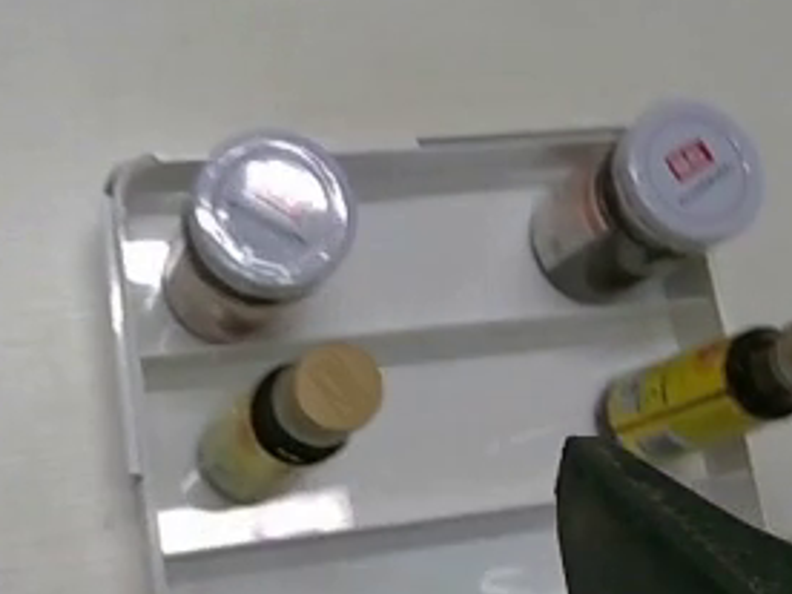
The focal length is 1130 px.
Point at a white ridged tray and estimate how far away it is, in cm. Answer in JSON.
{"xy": [420, 538], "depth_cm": 49.0}
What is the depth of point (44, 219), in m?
0.50
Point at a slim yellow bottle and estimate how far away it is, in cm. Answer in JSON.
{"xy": [733, 385], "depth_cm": 42.0}
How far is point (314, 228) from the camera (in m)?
0.41
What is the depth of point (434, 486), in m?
0.50
